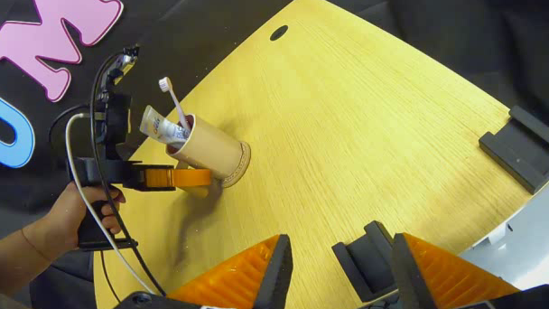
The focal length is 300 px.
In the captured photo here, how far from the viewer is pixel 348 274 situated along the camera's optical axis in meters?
0.213

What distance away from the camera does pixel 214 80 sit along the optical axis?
716 mm

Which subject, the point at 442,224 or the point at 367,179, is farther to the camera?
the point at 367,179

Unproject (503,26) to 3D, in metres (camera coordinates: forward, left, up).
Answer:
(0.415, -0.482, 0.297)

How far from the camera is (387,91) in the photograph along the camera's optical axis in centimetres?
29.7

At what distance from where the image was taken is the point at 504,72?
51.6 centimetres

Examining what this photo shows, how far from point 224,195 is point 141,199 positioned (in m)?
0.373

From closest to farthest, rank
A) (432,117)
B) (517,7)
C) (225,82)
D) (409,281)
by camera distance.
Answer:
1. (409,281)
2. (432,117)
3. (517,7)
4. (225,82)

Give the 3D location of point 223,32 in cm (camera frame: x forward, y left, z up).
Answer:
(69.9, 14.8, 35.9)

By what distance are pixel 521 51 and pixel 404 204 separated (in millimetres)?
529

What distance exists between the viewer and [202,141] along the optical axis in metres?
0.384

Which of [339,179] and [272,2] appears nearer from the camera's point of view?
[339,179]

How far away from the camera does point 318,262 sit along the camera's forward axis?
10.13 inches

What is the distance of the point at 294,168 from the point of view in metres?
0.348

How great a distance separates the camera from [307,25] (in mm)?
529

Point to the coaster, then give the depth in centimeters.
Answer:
(237, 164), 42.7 centimeters

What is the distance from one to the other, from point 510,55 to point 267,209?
63.0 cm

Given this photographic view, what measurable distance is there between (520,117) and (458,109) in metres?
0.069
